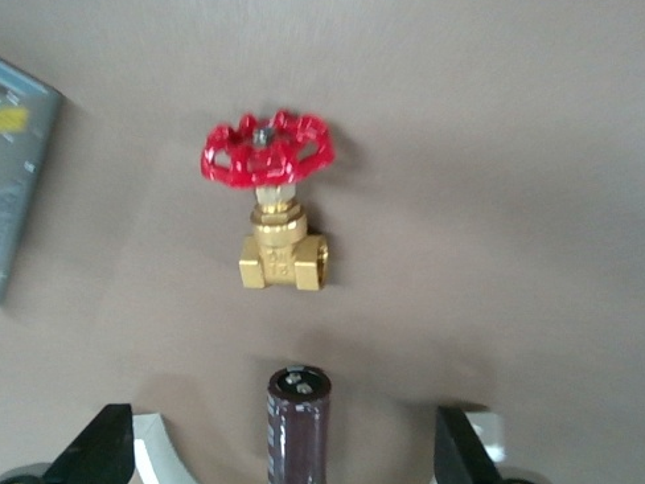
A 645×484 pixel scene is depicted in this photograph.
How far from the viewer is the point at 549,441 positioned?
23.9 centimetres

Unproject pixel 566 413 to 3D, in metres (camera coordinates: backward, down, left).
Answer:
(-0.233, 0.078, -0.111)

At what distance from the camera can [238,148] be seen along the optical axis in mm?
185

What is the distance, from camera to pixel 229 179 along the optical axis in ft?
0.595

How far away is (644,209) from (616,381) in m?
0.077

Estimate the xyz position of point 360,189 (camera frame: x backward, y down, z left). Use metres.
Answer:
(-0.221, -0.023, -0.016)

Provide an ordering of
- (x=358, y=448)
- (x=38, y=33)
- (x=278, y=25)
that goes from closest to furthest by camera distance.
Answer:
(x=278, y=25)
(x=38, y=33)
(x=358, y=448)

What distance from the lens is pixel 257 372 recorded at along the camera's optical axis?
260mm

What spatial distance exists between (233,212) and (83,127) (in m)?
0.082

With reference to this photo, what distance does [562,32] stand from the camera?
7.45 inches

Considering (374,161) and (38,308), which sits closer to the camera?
(374,161)

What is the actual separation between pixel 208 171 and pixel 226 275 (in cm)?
7.3

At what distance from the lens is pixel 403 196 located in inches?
8.59

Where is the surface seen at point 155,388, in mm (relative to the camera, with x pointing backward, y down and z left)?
(-276, 79, 91)

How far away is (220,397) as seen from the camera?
0.269m

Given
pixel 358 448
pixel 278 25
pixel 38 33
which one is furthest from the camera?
pixel 358 448

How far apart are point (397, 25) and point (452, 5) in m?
0.022

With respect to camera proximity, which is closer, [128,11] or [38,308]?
[128,11]

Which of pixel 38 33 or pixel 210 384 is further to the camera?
pixel 210 384

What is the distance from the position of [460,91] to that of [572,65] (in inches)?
1.63

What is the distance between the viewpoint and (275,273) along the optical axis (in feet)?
0.710

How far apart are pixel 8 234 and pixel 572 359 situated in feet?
0.906

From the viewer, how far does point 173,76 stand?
0.732 feet
